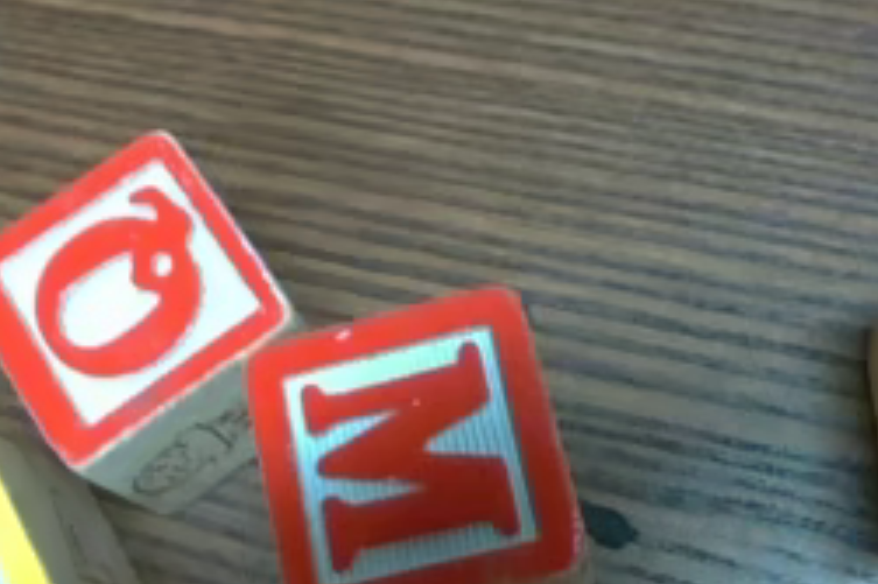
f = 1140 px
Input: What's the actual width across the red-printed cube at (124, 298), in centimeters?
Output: 3.0
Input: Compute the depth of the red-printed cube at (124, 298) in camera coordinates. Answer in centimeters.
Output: 12.4
